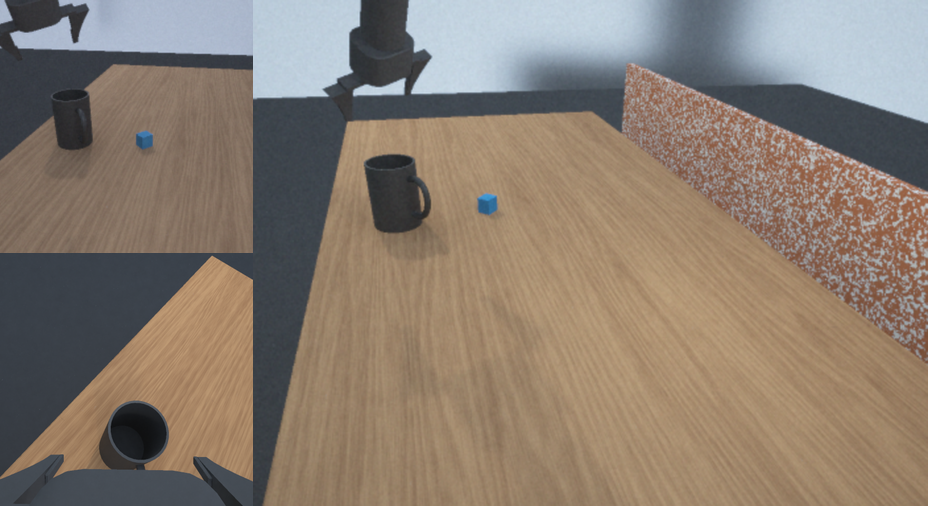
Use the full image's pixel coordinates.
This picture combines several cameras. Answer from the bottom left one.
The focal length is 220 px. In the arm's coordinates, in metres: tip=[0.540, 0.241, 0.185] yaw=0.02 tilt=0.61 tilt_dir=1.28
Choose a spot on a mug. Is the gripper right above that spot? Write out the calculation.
Mug: pixel (133, 436)
Spot straight below the gripper: (98, 480)
Offset right in the image ≈ 0.050 m
Offset up in the image ≈ 0.065 m
Image right, in the arm's axes = (cos(yaw), sin(yaw)) = (cos(0.02), sin(0.02)) = (1.000, 0.020)
Image up, in the arm's axes = (-sin(yaw), cos(yaw)) = (-0.020, 1.000)
Move = offset right × image right + offset up × image up = 0.050 × (1.000, 0.020) + 0.065 × (-0.020, 1.000) = (0.049, 0.066) m
Target = tip + move = (0.540, 0.241) + (0.049, 0.066) = (0.589, 0.307) m
Distance to move = √(0.049² + 0.066²) = 0.082 m
Lined up (within 0.02 m)? 0.082 ≥ 0.02, so no
